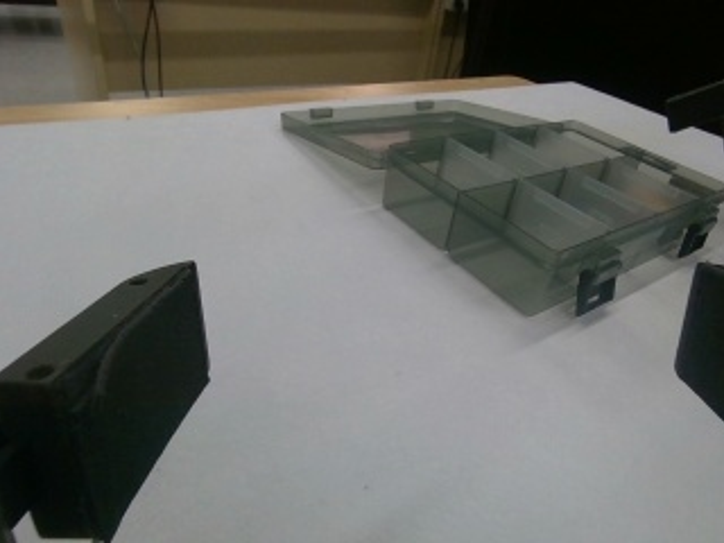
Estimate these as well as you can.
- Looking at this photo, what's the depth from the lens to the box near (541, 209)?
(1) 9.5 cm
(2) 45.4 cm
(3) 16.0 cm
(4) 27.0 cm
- 4
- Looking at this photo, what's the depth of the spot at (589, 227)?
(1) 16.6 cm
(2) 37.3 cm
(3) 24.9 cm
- 3
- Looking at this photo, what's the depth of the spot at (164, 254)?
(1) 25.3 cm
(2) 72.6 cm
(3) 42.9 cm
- 1
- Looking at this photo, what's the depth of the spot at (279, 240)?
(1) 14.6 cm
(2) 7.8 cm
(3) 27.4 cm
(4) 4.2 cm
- 3
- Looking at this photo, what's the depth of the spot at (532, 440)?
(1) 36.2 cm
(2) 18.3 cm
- 2
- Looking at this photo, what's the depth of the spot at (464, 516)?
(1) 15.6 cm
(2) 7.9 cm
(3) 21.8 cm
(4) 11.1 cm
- 1
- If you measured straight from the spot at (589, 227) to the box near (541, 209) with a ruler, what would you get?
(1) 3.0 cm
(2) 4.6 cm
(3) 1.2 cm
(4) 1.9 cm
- 1
